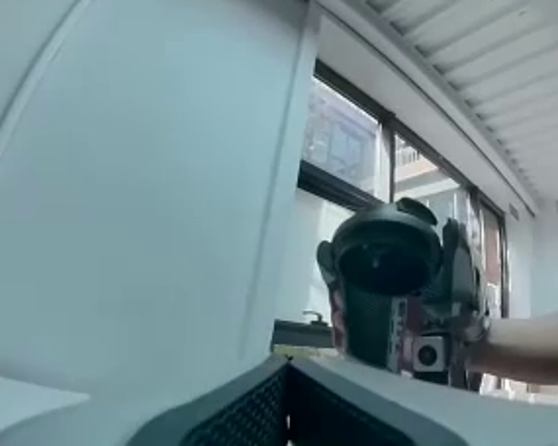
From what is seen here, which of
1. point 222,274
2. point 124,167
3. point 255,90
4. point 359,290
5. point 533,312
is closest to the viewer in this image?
point 359,290

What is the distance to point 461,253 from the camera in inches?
7.65

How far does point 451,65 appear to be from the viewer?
6.160ft

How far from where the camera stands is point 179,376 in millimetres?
821

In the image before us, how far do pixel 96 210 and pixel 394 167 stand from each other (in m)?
1.872

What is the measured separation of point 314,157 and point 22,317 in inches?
60.06

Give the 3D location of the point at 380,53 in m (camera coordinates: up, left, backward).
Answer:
(1.104, -0.665, -1.704)

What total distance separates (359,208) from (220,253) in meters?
1.084

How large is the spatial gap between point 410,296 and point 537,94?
2819 millimetres

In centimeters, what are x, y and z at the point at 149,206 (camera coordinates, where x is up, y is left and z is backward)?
(4.9, 39.4, -85.8)

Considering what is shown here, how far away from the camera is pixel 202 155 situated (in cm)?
97.7

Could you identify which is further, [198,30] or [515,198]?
[515,198]

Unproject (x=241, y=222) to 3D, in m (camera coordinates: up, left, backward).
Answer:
(0.003, 0.129, -1.018)

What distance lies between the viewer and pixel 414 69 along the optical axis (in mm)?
1775

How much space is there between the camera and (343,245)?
0.224m

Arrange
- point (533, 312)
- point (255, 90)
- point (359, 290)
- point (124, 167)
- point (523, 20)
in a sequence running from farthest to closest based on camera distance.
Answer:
point (533, 312) > point (523, 20) > point (255, 90) > point (124, 167) > point (359, 290)

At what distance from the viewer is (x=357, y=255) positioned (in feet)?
0.745

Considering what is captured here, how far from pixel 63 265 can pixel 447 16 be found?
2.369 meters

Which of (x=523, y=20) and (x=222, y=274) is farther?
(x=523, y=20)

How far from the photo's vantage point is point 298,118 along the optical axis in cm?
121.7

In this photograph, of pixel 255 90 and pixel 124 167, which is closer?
pixel 124 167

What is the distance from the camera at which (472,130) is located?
2203mm

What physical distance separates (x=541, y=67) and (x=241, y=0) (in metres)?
2.193
